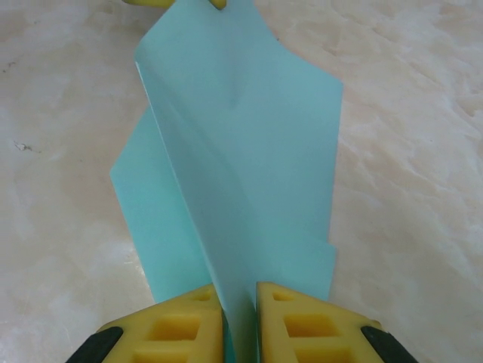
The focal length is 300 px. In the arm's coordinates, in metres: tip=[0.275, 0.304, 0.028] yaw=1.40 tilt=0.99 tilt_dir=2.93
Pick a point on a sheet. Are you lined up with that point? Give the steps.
Sheet: at (241, 151)
Where the gripper would land if lowered vertically: (243, 297)
Gap right in the picture ≈ 0.000 m
Gap up in the picture ≈ 0.069 m
Picture right, in the arm's axes = (cos(yaw), sin(yaw)) = (cos(1.40), sin(1.40)) = (0.170, 0.985)
Picture up, in the arm's axes = (-sin(yaw), cos(yaw)) = (-0.985, 0.170)
Move = gap right * picture right + gap up * picture up = 0.000 * (0.170, 0.985) + 0.069 * (-0.985, 0.170) = (-0.068, 0.012) m
New position = tip + move = (0.275, 0.304) + (-0.068, 0.012) = (0.207, 0.316) m
Distance to move = sqrt((-0.068)^2 + 0.012^2) = 0.069 m
Lined up (within 0.02 m)? 0.069 >= 0.02, so no
